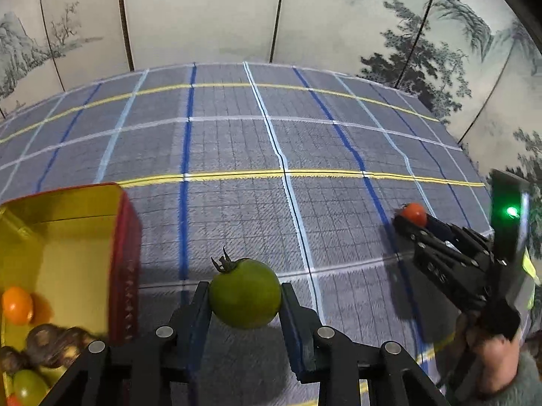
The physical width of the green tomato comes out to 1.3 in.
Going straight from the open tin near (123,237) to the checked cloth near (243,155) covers 6.2 in.
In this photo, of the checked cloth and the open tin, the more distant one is the checked cloth.
